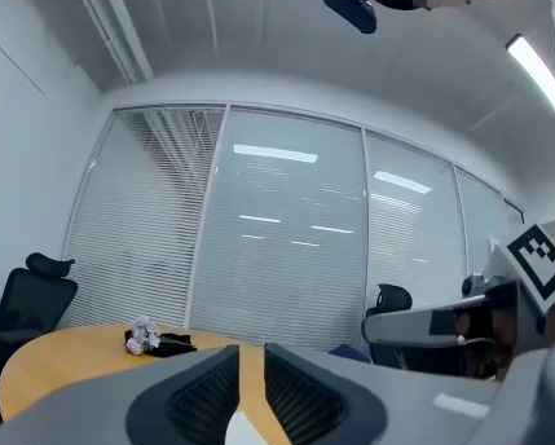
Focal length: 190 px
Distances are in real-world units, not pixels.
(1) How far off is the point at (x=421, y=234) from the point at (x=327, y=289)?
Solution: Approximately 0.92 m.
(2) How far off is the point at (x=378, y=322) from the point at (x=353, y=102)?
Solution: Approximately 2.10 m.
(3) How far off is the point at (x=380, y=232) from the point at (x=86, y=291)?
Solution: Approximately 2.13 m.
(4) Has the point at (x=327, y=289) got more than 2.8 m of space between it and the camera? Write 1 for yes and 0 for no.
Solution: 0
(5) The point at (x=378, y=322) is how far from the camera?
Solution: Approximately 0.14 m.
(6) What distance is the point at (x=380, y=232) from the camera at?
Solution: Approximately 1.34 m.
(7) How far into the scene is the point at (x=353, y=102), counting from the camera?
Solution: Approximately 1.72 m.
